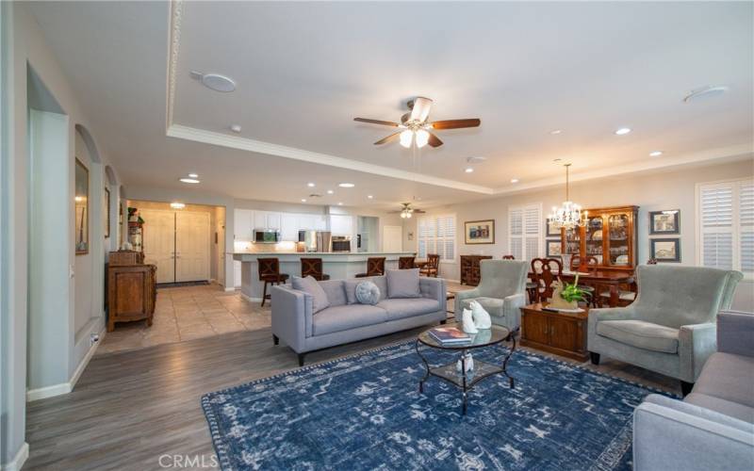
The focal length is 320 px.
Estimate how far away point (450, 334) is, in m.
2.557
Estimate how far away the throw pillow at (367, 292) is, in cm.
395.9
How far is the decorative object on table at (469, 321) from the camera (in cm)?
266.8
